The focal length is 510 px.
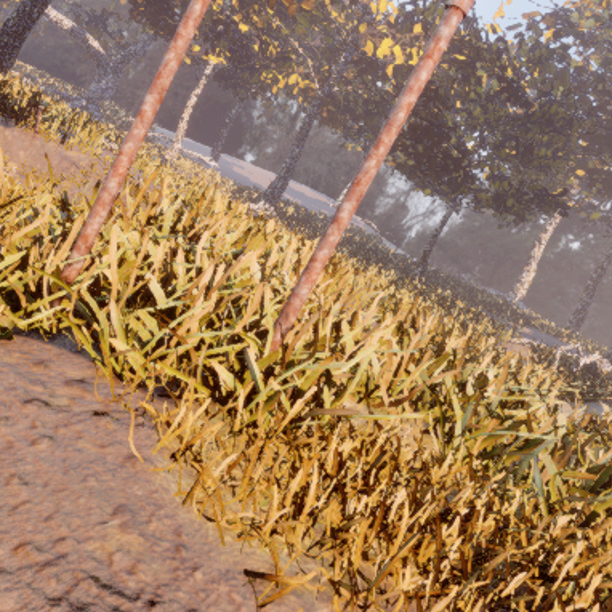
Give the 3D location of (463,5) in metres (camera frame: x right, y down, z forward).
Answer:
(1.34, -2.58, 4.37)

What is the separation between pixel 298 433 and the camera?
4351mm

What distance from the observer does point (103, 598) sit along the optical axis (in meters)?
2.29

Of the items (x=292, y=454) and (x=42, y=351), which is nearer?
(x=292, y=454)

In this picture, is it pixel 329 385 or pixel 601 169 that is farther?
pixel 601 169

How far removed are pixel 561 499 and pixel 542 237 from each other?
176ft

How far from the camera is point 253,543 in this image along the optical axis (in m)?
3.11

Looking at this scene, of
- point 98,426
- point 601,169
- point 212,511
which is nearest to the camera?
point 212,511

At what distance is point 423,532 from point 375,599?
0.96m

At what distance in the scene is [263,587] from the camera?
2806 millimetres

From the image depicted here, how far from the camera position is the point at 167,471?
3423 millimetres

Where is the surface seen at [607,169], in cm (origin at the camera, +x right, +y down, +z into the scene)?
(2541, -1167, 4409)

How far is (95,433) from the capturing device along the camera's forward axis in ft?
11.6

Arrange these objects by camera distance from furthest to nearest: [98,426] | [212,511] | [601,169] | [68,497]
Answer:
[601,169] → [98,426] → [212,511] → [68,497]

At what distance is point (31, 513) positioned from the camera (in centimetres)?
264

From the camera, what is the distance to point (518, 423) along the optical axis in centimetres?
546

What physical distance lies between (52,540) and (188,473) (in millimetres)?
1103

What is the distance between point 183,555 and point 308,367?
1952mm

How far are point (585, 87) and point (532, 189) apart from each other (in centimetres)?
1699

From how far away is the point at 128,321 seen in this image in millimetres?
4869

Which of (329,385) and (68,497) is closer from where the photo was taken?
(68,497)

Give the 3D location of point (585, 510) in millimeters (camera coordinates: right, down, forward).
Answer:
(2805, 2049, 5379)

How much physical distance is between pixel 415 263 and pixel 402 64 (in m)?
17.4
